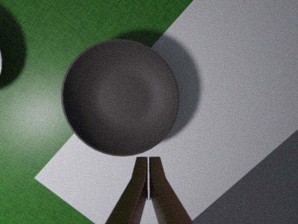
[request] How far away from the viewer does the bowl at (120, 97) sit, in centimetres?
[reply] about 33.3 centimetres
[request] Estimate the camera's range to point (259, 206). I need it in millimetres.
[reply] about 1084 millimetres
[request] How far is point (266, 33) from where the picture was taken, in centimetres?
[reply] about 31.5 centimetres
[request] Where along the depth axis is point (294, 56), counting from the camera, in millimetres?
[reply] about 323 millimetres
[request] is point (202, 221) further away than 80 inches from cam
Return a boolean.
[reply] false
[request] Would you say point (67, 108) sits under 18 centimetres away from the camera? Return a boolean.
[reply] false
